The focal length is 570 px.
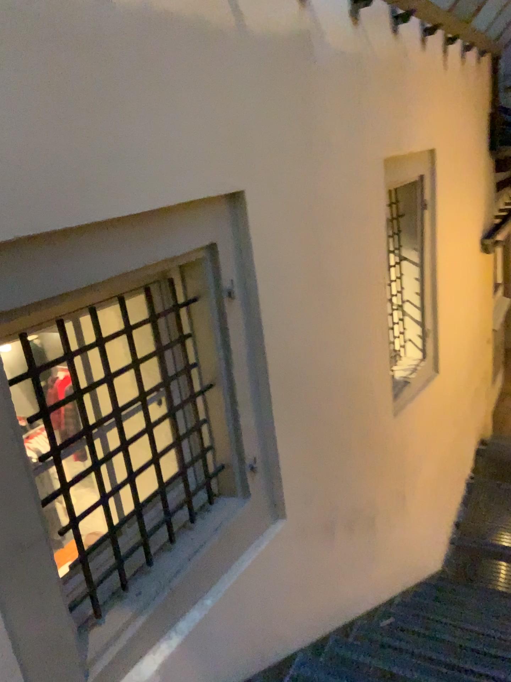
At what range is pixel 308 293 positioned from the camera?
8.11 feet

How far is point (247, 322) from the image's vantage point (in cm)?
210

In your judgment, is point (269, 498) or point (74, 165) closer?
point (74, 165)

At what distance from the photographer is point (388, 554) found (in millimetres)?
3705

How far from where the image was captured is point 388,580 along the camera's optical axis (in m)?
3.65

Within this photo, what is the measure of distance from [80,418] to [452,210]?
12.7ft

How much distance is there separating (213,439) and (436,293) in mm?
2937

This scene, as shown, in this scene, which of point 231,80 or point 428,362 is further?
point 428,362

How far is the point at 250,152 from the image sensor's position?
6.60 ft

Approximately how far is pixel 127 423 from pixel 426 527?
10.9ft

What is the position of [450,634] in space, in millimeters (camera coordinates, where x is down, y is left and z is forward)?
(1462, -952, 2758)

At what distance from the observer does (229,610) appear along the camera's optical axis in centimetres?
200

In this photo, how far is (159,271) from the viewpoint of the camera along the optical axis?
1.86m

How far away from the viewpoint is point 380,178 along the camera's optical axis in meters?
3.27

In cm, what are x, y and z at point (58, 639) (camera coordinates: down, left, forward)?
(75, 48, 138)

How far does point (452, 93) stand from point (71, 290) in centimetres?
402

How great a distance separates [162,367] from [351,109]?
1.67 meters

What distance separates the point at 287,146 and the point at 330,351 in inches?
38.7

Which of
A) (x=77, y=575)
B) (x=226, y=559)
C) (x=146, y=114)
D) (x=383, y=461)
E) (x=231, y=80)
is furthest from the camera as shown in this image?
(x=383, y=461)

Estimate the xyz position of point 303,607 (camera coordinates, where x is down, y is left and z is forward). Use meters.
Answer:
(1.24, -0.22, 2.56)

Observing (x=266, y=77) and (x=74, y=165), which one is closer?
(x=74, y=165)

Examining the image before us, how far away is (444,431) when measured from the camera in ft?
16.2

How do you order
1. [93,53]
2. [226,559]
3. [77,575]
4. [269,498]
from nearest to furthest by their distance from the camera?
[93,53], [77,575], [226,559], [269,498]
